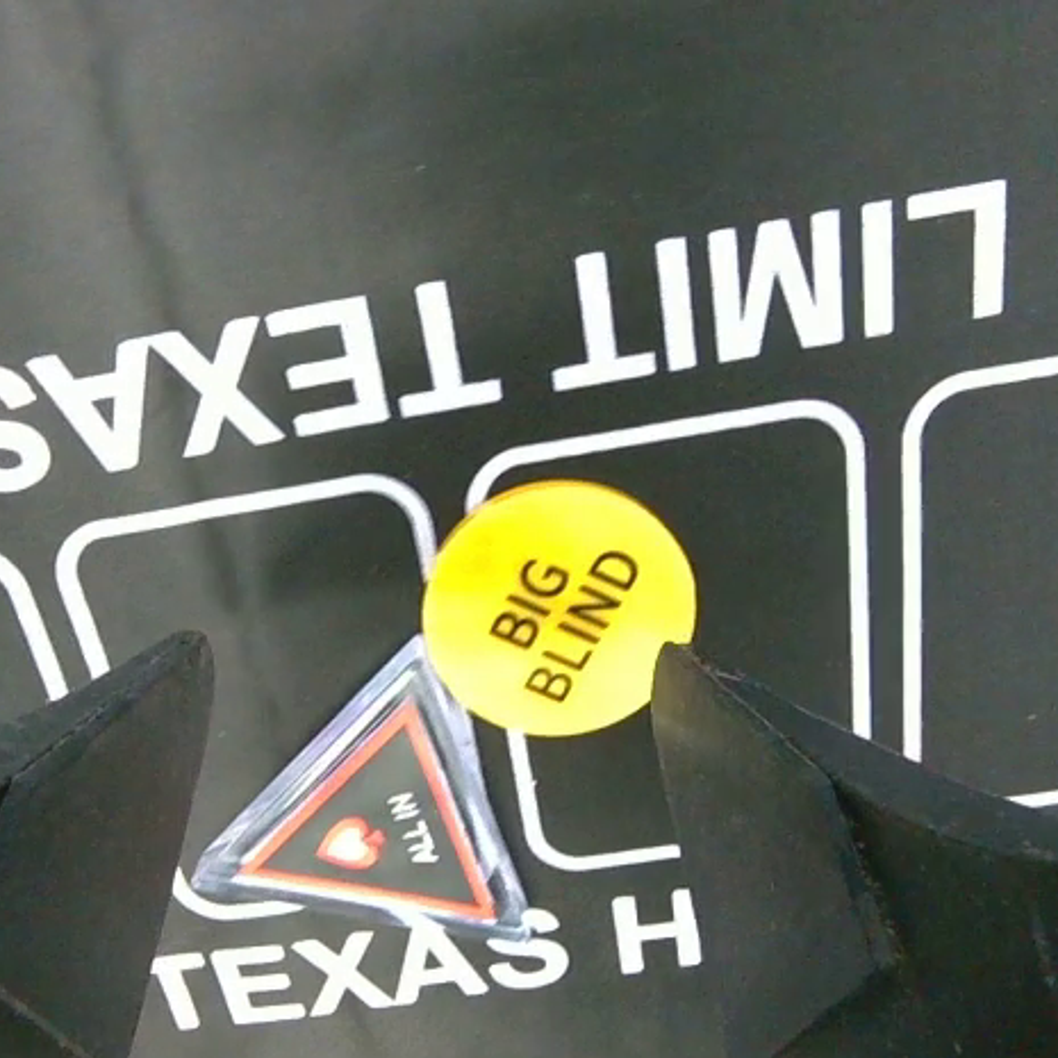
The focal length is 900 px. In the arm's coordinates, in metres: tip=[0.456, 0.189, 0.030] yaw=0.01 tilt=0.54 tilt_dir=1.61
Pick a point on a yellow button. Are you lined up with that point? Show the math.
Yellow button: pixel (558, 592)
Where the gripper would land: (435, 615)
Error right in the picture ≈ 0.022 m
Error up in the picture ≈ 0.005 m
Picture right, in the arm's axes = (cos(yaw), sin(yaw)) = (cos(0.01), sin(0.01)) = (1.000, 0.010)
Picture up, in the arm's axes = (-sin(yaw), cos(yaw)) = (-0.010, 1.000)
Move = error right · picture right + error up · picture up = 0.022 · (1.000, 0.010) + 0.005 · (-0.010, 1.000) = (0.022, 0.005) m
Goal = tip + move = (0.456, 0.189) + (0.022, 0.005) = (0.478, 0.194) m
Length of the move = √(0.022² + 0.005²) = 0.023 m
Lined up (within 0.02 m)? 0.023 ≥ 0.02, so no
